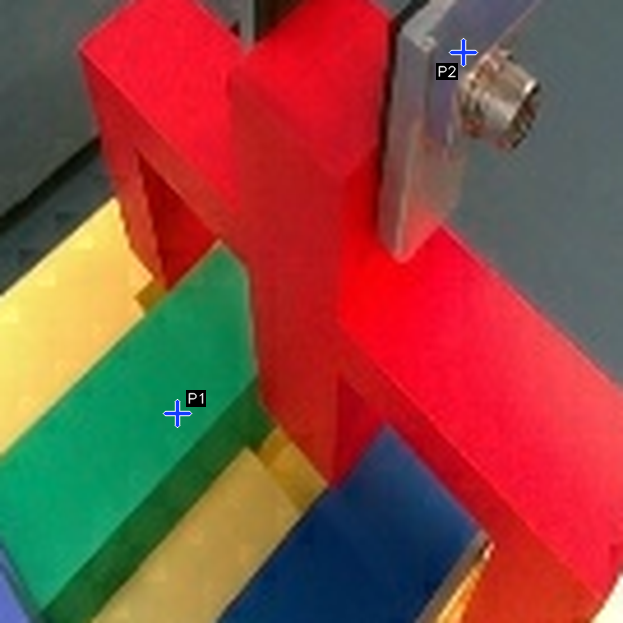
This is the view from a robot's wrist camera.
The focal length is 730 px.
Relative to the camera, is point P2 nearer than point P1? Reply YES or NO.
YES.
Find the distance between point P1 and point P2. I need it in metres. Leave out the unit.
0.136
